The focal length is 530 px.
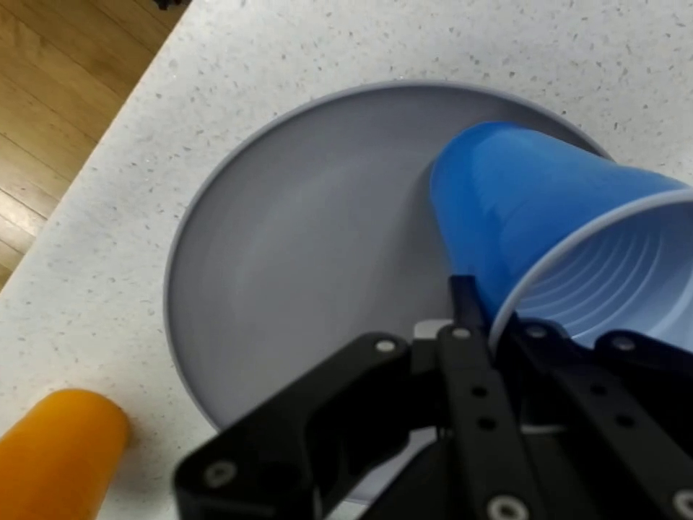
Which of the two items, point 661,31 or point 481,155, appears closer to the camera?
point 481,155

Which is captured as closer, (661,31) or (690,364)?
(690,364)

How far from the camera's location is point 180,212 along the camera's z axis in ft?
0.916

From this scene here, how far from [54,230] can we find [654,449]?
0.291m

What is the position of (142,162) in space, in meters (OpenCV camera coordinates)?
(-0.101, -0.048, 0.269)

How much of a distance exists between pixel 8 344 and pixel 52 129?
96.5 cm

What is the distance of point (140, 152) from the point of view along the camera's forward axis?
10.49 inches

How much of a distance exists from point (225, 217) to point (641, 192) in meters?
0.199

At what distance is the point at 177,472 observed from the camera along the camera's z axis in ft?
0.288

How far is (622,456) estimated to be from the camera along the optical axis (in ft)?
0.256

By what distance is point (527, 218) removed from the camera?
0.144 metres

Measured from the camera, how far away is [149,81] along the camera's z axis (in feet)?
0.828

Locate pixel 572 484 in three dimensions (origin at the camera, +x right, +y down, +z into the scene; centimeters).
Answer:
(3.6, 3.6, 8.3)

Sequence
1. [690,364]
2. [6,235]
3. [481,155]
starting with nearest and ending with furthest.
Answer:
[690,364], [481,155], [6,235]

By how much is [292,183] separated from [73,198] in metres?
0.113

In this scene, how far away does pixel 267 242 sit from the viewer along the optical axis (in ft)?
0.916

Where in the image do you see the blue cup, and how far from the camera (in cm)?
[507,187], 16.5 cm

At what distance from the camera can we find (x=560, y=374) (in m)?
0.103
